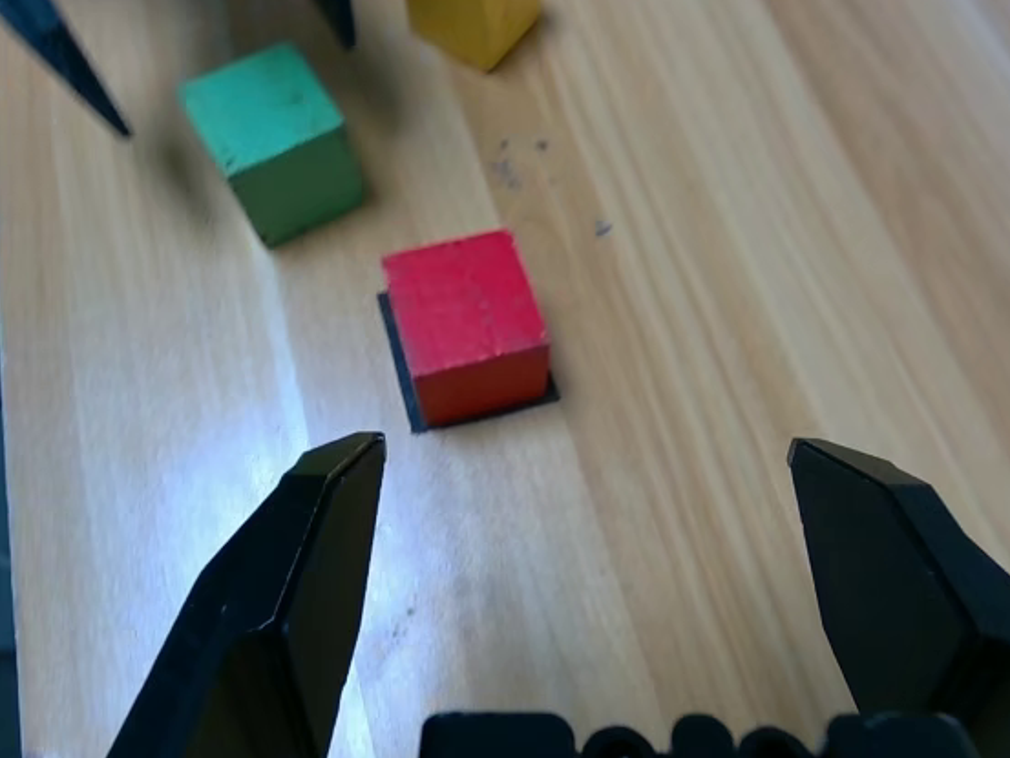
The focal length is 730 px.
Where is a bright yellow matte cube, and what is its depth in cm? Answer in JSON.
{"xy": [473, 22], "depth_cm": 27.0}
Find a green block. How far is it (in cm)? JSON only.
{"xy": [263, 114], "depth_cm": 22.6}
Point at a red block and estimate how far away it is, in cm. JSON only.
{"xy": [473, 338], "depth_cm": 20.2}
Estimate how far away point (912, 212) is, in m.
0.272
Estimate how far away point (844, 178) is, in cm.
27.7
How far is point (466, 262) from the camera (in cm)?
21.0
